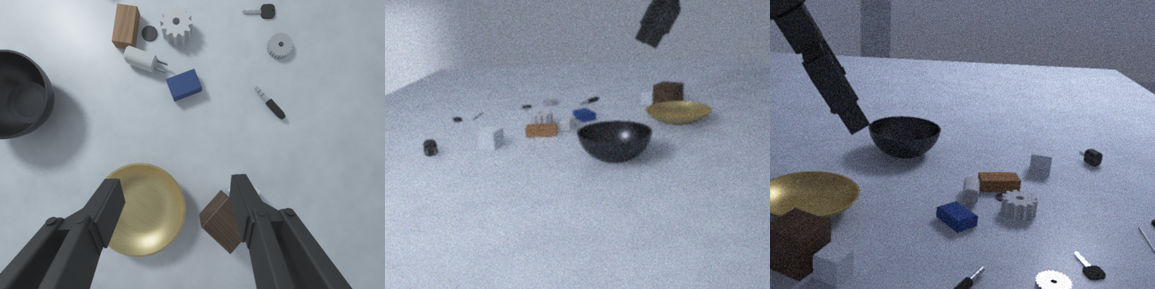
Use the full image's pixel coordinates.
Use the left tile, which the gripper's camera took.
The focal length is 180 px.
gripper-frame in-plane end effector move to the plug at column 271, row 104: 13.9 centimetres to the right; 1.5 centimetres up.
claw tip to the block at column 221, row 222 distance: 12.8 centimetres.
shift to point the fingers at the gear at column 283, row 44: 16.2 centimetres to the right; 9.6 centimetres up.
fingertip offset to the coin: 5.0 centimetres to the left; 11.3 centimetres up; 23.9 centimetres forward.
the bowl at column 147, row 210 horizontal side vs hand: Left.
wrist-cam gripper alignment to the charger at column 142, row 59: 5.6 centimetres to the left; 7.7 centimetres up.
